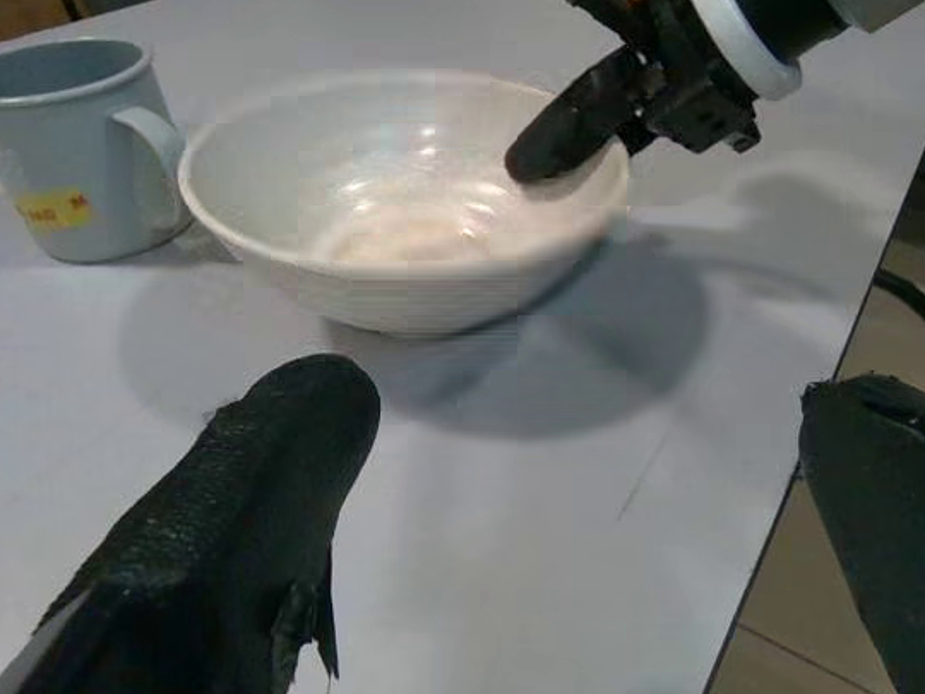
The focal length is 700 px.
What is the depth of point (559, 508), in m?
0.218
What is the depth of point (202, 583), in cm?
5.8
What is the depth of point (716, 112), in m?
0.243
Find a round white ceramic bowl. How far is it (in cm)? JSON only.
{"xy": [364, 189], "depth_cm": 32.4}
